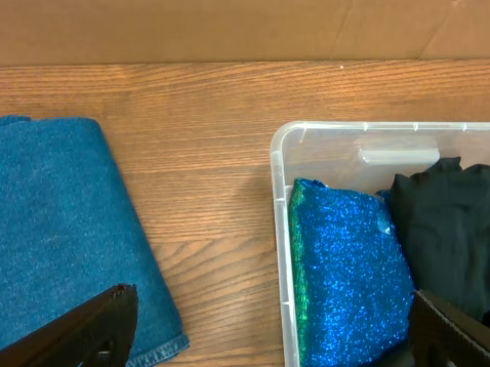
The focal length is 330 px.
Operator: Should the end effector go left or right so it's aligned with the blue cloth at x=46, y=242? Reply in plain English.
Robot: Horizontally, the blue cloth at x=46, y=242 is offset from the gripper to the left.
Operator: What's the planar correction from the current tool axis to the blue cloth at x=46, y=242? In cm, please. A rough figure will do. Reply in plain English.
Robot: Aligning the claw with the blue cloth at x=46, y=242 in the gripper's own frame takes 22 cm to the left and 12 cm down.
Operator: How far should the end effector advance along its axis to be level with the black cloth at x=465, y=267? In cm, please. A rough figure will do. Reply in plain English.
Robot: The black cloth at x=465, y=267 lies ahead of the gripper tips, along the gripper axis, by 19 cm.
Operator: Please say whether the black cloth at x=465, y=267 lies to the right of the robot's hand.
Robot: Yes
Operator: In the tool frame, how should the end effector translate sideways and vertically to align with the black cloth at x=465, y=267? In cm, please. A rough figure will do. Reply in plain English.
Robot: To center the black cloth at x=465, y=267 on the tool axis, the gripper moves 19 cm to the right and 14 cm down.
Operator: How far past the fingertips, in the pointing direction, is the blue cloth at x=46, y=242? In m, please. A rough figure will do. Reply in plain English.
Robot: To be level with the blue cloth at x=46, y=242, the gripper must still advance 0.19 m.
